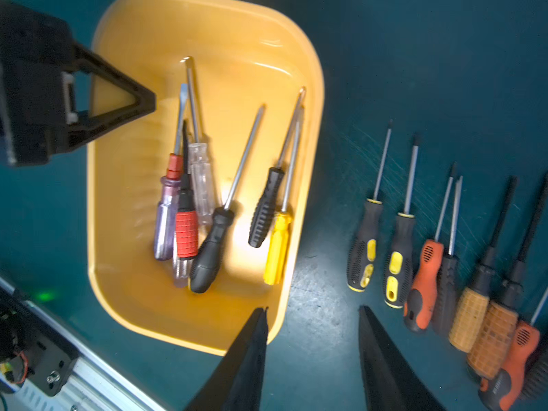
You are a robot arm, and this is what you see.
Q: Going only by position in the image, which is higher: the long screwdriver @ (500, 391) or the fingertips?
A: the fingertips
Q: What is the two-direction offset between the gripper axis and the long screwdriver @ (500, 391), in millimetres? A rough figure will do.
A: 177 to the right / 154 down
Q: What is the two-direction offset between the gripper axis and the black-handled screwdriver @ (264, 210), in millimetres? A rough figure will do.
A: 41 to the left / 21 down
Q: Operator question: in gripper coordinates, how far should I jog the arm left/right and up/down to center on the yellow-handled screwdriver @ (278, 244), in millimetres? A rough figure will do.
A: 28 to the left / 48 down
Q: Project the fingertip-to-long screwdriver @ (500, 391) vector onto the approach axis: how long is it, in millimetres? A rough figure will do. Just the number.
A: 54
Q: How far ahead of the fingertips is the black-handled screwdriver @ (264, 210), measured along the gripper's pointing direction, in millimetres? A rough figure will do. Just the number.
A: 133
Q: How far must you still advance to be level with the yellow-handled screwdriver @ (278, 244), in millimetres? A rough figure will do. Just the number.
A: 118
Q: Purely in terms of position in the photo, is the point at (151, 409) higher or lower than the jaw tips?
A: lower
